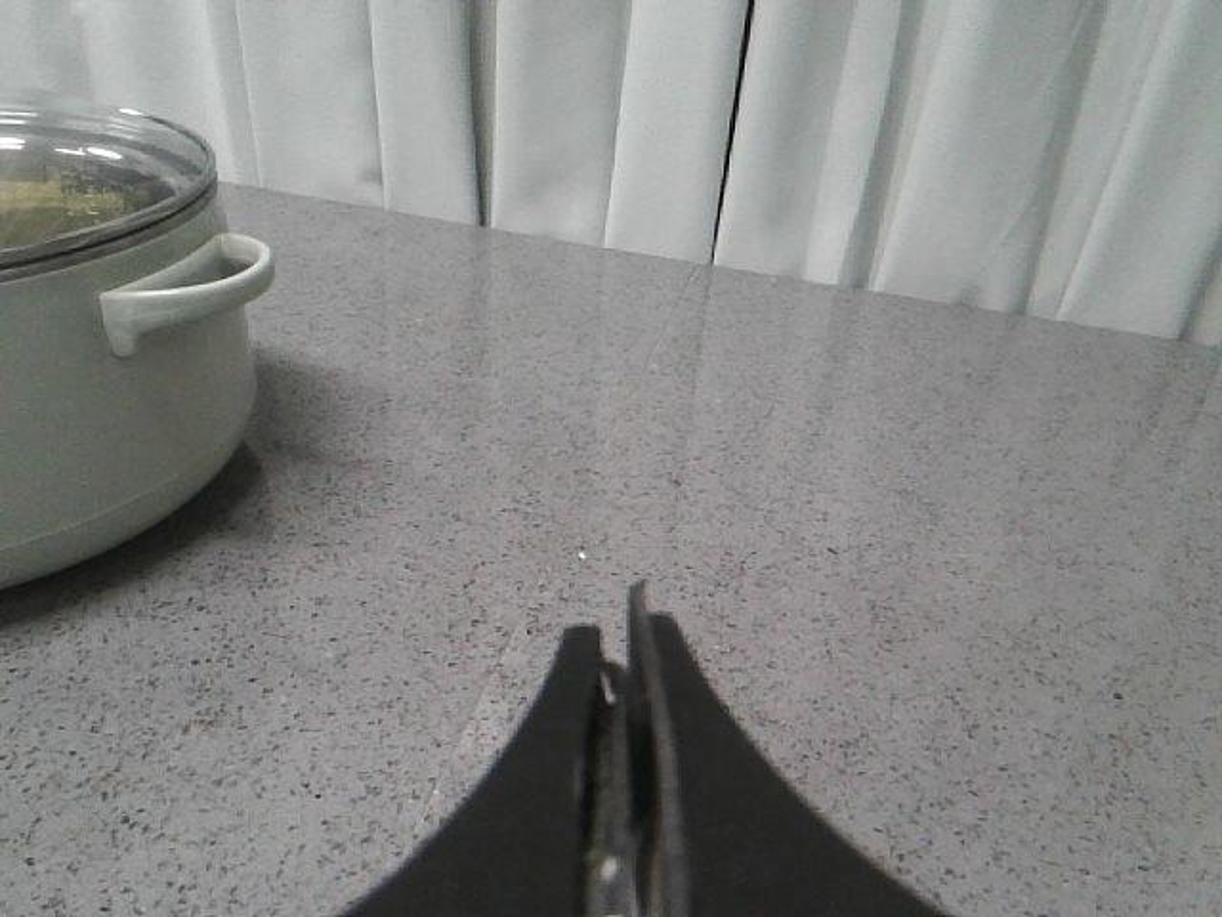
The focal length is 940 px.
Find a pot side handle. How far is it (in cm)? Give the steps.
Pixel: (239, 258)
Endpoints: (105, 331), (271, 248)
Apparent span = sqrt((271 - 105)^2 + (331 - 248)^2) = 186 px
Real span: about 6.9 cm
Distance = focal length * real span / apparent span = 940 * 6.9 / 186 = 34.9 cm
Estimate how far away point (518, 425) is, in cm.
51.6
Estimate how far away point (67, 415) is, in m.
0.34
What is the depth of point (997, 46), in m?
0.64
